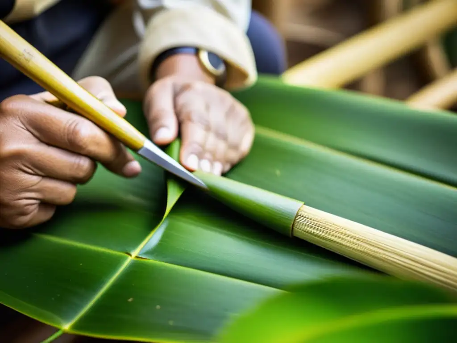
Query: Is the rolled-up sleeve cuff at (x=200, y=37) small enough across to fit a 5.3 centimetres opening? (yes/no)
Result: no
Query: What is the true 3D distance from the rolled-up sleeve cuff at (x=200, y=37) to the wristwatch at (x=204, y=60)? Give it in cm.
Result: 2.4 centimetres
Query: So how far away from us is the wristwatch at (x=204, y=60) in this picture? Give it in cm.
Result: 63.0 centimetres
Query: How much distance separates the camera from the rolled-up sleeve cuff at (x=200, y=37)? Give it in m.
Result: 0.629 metres
